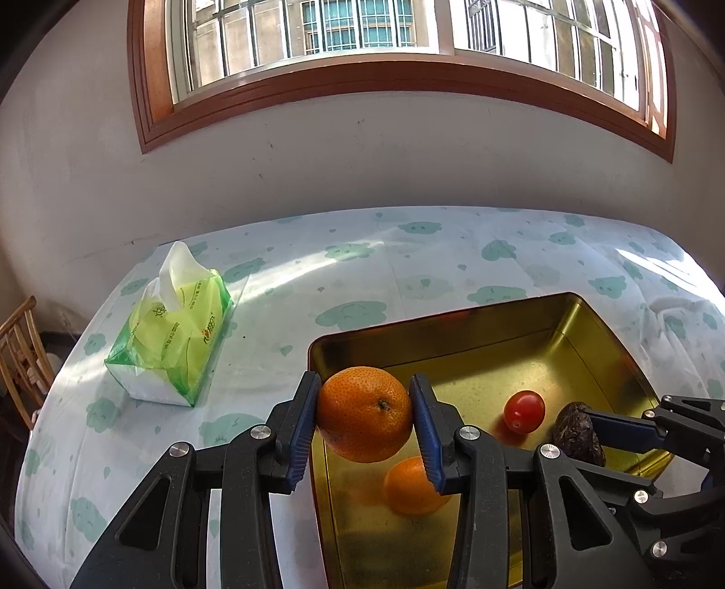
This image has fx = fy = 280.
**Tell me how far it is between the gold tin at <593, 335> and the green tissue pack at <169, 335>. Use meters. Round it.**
0.36

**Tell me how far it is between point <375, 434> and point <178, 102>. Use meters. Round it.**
0.86

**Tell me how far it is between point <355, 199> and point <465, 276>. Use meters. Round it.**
0.36

